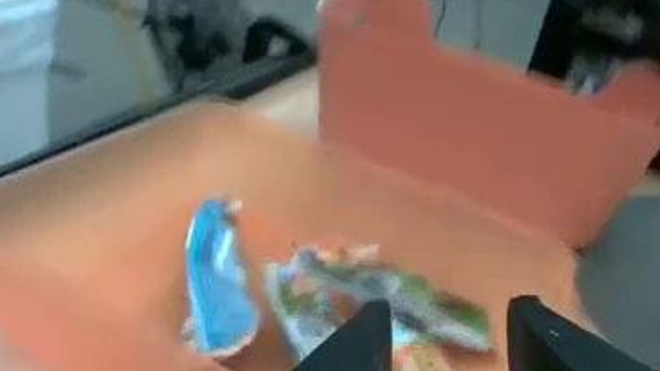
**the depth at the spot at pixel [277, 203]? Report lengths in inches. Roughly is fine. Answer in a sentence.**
The spot at pixel [277, 203] lies at roughly 16 inches from the camera.

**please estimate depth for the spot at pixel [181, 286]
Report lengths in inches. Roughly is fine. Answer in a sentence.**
Relative to the camera, the spot at pixel [181, 286] sits at a depth of 13 inches.

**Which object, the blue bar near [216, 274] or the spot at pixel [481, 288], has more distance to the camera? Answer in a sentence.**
In terms of distance to the camera, between the blue bar near [216, 274] and the spot at pixel [481, 288] the larger belongs to the spot at pixel [481, 288].

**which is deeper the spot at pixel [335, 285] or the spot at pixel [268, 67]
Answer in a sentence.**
Of the two, the spot at pixel [335, 285] and the spot at pixel [268, 67], the farther is the spot at pixel [268, 67].

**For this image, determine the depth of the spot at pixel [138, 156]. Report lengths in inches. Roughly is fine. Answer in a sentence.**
Measured from the camera, the spot at pixel [138, 156] is 14 inches away.

